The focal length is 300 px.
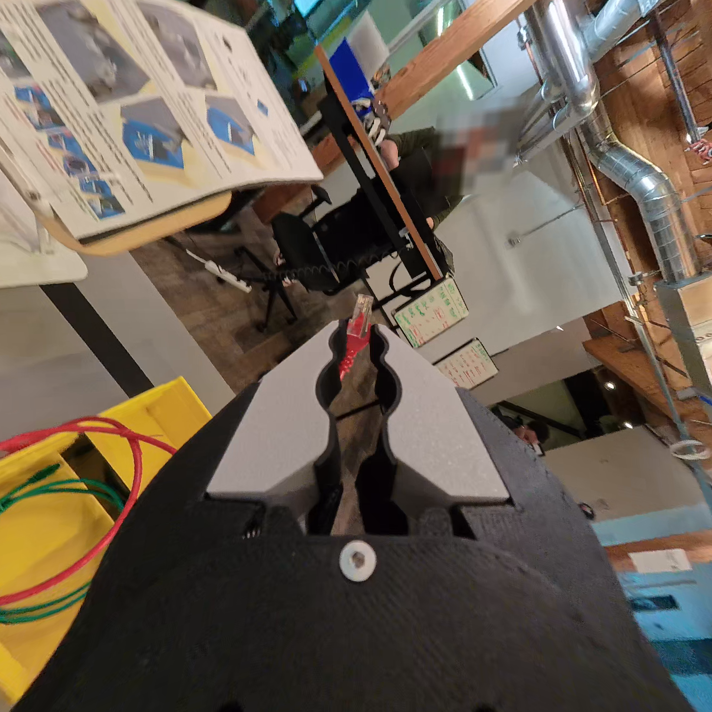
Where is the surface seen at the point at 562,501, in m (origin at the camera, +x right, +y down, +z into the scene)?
(0.044, 0.031, 0.063)

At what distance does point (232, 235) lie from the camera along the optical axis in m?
2.27

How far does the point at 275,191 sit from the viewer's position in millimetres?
2591

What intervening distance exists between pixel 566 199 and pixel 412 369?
15.771 feet

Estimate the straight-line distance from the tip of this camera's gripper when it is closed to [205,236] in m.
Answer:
2.24

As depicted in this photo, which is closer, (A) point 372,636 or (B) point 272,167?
(A) point 372,636

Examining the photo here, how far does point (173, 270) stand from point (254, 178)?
143.3 centimetres

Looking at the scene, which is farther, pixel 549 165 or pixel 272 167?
pixel 549 165

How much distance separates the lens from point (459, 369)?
1551 mm

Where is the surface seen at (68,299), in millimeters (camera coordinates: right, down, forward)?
(-473, -93, 492)

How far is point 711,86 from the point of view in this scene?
7.535 feet

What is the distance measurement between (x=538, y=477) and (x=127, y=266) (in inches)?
30.21

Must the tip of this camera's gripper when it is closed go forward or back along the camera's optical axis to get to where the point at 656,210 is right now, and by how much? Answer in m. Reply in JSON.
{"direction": "forward", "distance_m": 2.142}

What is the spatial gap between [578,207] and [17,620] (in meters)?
5.03

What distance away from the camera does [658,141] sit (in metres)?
2.81

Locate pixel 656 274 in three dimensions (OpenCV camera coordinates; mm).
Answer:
(3002, -808, 2980)

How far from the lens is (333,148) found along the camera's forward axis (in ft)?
7.76

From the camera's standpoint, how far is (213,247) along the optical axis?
78.99 inches

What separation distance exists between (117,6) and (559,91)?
10.292 feet

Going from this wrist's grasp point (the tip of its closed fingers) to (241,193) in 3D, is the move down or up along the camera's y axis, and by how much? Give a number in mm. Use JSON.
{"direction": "up", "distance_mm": 1031}

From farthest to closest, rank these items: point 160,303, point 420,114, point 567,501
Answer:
point 420,114
point 160,303
point 567,501

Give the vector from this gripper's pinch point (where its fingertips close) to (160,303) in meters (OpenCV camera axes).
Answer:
(-0.416, -0.098, 0.483)

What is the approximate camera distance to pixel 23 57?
362 millimetres

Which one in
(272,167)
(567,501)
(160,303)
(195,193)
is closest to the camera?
(567,501)

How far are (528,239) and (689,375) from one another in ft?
7.27

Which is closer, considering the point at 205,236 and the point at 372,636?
the point at 372,636

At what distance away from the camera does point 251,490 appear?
0.211 ft
